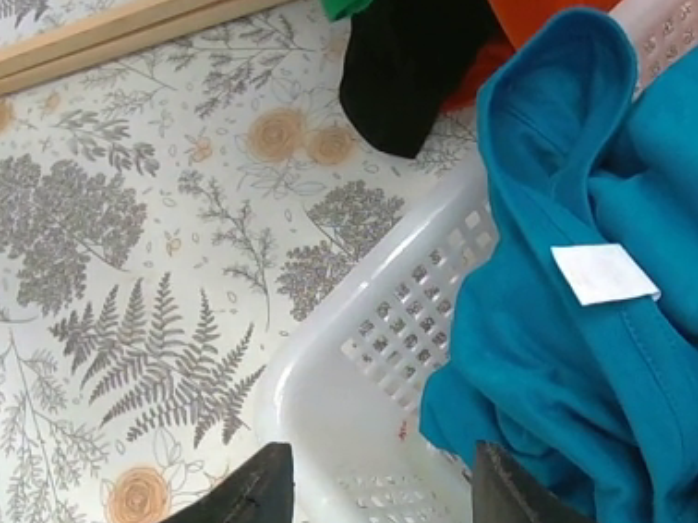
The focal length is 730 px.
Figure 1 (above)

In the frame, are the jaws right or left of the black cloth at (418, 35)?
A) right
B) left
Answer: B)
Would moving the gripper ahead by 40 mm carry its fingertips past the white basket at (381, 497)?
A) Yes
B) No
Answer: B)
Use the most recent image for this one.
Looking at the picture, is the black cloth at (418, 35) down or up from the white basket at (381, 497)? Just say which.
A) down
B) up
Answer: B)
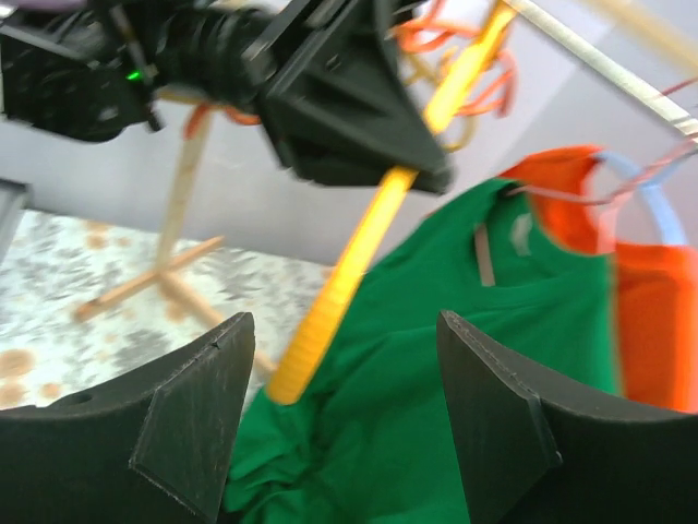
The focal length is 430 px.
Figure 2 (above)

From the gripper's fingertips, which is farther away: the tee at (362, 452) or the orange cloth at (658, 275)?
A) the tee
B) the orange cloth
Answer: A)
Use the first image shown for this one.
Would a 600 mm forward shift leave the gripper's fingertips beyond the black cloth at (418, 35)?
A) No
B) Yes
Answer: B)
